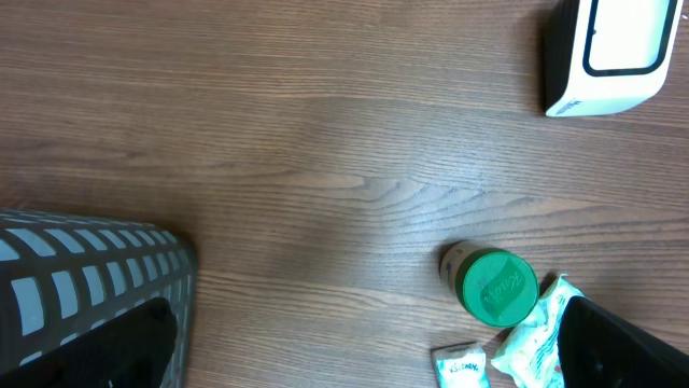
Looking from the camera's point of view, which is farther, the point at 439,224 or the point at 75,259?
the point at 439,224

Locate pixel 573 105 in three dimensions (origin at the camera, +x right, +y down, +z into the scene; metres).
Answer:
(0.225, -0.089, 0.343)

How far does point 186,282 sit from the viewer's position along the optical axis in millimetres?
348

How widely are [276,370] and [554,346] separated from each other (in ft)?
1.194

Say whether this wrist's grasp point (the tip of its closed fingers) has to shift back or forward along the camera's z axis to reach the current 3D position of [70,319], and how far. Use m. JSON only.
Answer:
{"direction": "forward", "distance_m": 0.084}

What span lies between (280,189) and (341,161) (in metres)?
0.075

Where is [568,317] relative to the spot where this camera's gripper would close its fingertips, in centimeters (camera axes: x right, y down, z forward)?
(5.5, -0.4, -1.2)

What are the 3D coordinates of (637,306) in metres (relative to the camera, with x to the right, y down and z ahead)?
(0.316, 0.120, 0.374)

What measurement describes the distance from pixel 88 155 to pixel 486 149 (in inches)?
17.76

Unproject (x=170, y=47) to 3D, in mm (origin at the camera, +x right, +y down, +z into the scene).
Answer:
(-201, -169, 399)

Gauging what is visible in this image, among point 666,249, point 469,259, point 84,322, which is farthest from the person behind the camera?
point 666,249

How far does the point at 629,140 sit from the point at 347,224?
12.64 inches

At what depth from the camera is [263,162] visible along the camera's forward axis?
39.2 centimetres

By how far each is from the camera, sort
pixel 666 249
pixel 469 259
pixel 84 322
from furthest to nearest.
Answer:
pixel 666 249 → pixel 469 259 → pixel 84 322

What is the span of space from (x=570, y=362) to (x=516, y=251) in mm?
323

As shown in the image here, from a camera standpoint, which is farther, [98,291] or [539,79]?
[539,79]

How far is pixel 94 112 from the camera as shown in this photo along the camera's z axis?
15.80 inches

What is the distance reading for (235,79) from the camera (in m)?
0.395

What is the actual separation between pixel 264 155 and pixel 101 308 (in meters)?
0.225

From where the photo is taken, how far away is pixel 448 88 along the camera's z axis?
0.386 metres

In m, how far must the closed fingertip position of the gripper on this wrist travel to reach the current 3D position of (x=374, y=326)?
0.311

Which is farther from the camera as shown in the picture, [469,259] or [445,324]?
[445,324]

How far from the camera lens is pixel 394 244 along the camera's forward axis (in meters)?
0.385

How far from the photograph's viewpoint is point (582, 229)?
37.8 centimetres

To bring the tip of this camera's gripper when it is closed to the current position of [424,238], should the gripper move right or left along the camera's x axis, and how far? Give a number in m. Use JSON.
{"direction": "right", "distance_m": 0.088}

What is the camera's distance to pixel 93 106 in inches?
15.81

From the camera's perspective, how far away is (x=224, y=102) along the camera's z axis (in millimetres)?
395
